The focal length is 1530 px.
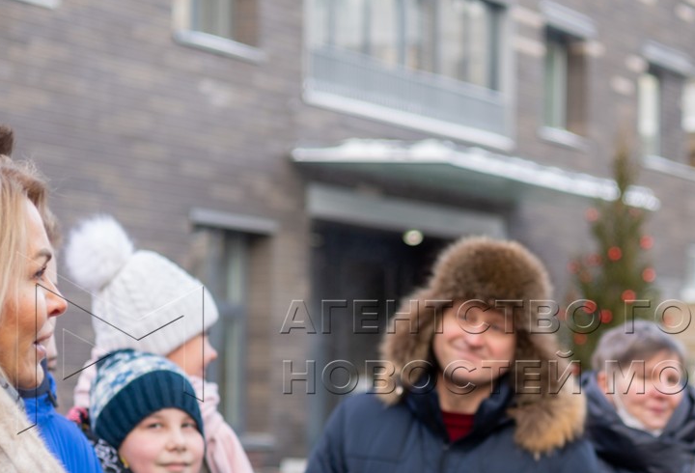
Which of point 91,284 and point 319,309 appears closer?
point 91,284

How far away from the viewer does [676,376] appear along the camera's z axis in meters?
4.78

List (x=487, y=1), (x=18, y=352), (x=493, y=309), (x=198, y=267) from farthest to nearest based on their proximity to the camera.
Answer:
1. (x=487, y=1)
2. (x=198, y=267)
3. (x=493, y=309)
4. (x=18, y=352)

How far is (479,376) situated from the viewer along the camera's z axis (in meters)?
4.22

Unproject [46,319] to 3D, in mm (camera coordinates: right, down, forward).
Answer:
(-472, 132, 2464)

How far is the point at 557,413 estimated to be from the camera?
421 cm

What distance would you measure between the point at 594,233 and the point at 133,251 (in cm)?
1632

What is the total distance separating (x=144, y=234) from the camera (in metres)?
16.5

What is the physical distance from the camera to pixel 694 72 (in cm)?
2728

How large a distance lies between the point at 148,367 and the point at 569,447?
4.14 ft

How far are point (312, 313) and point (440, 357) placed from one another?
1506 cm

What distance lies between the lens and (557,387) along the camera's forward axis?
427 cm

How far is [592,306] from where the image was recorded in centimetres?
1854

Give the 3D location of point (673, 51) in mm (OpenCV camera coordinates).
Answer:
(5678, -3229, 26565)

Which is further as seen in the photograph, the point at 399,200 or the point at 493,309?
the point at 399,200

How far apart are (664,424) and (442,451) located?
2.86 feet

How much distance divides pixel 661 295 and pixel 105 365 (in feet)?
61.5

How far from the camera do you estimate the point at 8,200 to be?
2362 mm

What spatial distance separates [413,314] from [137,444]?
3.81ft

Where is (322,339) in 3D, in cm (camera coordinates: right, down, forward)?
(-32, 136, 2032)

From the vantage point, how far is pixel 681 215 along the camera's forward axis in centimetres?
2604

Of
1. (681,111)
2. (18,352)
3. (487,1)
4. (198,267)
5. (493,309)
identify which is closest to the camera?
(18,352)

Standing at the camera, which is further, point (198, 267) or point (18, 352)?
point (198, 267)
